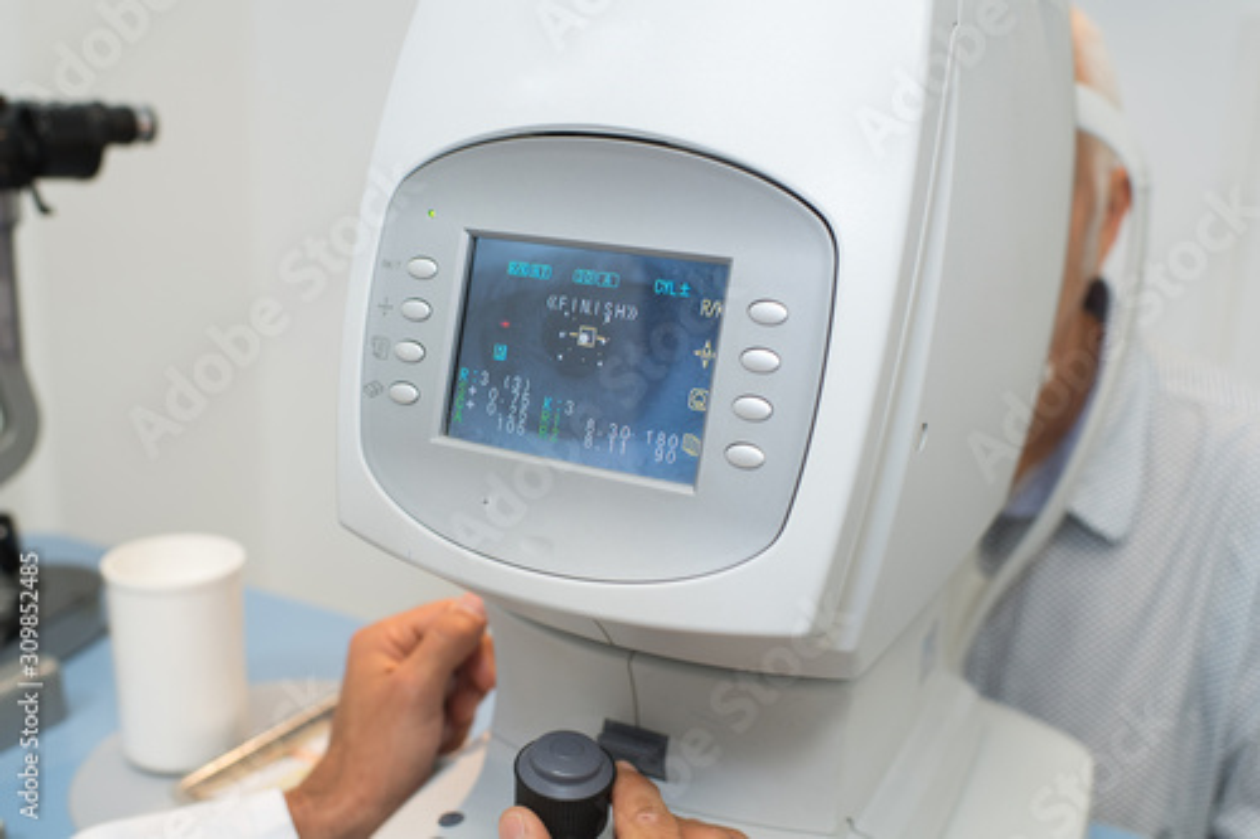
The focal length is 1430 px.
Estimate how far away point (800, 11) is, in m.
0.58
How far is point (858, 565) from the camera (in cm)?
58.0
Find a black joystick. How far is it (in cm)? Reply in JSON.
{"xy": [565, 784], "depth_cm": 58.6}
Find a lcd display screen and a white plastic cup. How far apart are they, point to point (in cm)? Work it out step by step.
Lcd display screen: pixel (588, 356), depth ~ 61.0 cm
White plastic cup: pixel (177, 648), depth ~ 87.0 cm
Gap across the image ~ 30.7 cm
Depth gap = 87.0 - 61.0 = 26.0 cm
Distance = sqrt(gap across the image**2 + depth gap**2) = sqrt(30.7**2 + 26.0**2) = 40.2 cm
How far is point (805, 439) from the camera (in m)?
0.57
